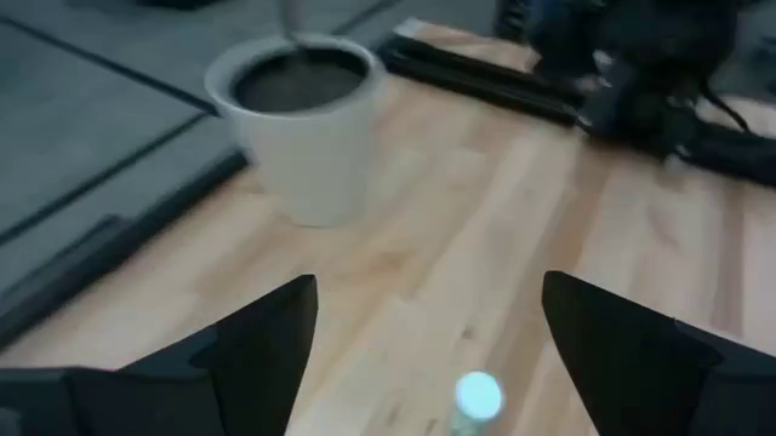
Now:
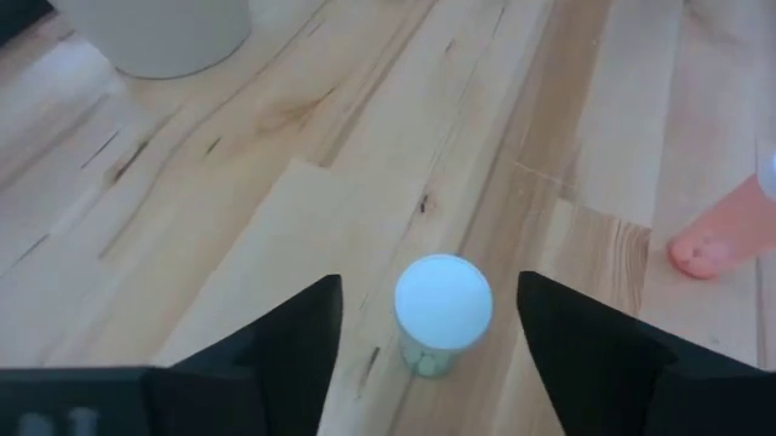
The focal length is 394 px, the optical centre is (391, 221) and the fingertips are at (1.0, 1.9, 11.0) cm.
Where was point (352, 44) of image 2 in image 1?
[431, 217]
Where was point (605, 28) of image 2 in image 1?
[595, 222]
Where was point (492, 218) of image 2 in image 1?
[507, 349]
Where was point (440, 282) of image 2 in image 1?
[477, 387]
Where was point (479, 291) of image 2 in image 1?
[495, 394]
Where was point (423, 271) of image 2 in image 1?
[465, 382]
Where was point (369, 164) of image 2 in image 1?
[435, 303]
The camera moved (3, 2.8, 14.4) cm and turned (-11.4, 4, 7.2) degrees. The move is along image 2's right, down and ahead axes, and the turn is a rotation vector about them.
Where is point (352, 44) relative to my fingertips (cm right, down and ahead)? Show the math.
Same point in image 1: (431, 217)
Lens distortion: small
Without the rotation = (431, 217) rotated by (11.4, -4, -7.2) degrees = (398, 134)
Shift in y = 134 − 44 = 90 px
Pixels from centre = 134 − 221 = -87 px
Depth = (focal length × move down − pixels from centre × move ahead) / shift = (394 × 2.8 − (-87) × 14.4) / 90 = (1103.2 − (-1252.8)) / 90 = 2356 / 90 = 26.2 cm
Right of the camera ≈ -2.6 cm
Down from the camera ≈ -11.9 cm
Offset = (right, down, depth) − fingertips = (-2.6, -11.9, 26.2) − (1.0, 1.9, 11.0) = (-3.6, -13.8, 15.2) cm
If I closed now, would that point be between the fingertips? no
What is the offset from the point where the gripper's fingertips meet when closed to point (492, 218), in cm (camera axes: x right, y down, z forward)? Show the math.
Same point in image 1: (507, 349)
Lens distortion: small
Without the rotation = (507, 349) rotated by (11.4, -4, -7.2) degrees = (483, 252)
Shift in y = 252 − 218 = 34 px
Pixels from centre = 252 − 221 = 31 px
Depth = (focal length × move down − pixels from centre × move ahead) / shift = (394 × 2.8 − 31 × 14.4) / 34 = (1103.2 − 446.4) / 34 = 656.8 / 34 = 19.3 cm
Right of the camera = (x − centre x) × depth / focal length = (492 − 391) × 19.3 / 394 = 4.9 cm
Down from the camera = (y − centre y) × depth / focal length = (218 − 221) × 19.3 / 394 = -0.1 cm
Offset = (right, down, depth) − fingertips = (4.9, -0.1, 19.3) − (1.0, 1.9, 11.0) = (3.9, -2.0, 8.3) cm
If I closed now, would that point be between the fingertips? no
